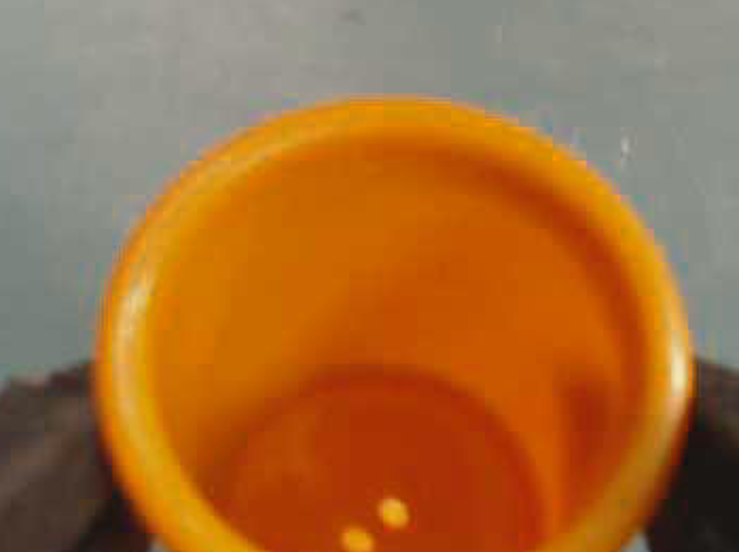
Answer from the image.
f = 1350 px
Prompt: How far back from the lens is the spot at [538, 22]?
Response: 0.296 metres

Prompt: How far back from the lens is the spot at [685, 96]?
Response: 0.291 metres

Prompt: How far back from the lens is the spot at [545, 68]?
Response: 0.291 metres

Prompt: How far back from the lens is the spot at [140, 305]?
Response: 0.121 metres

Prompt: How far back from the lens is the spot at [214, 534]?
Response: 0.110 metres

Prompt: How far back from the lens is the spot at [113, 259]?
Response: 0.264 metres

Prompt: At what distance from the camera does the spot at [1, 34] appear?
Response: 0.284 metres

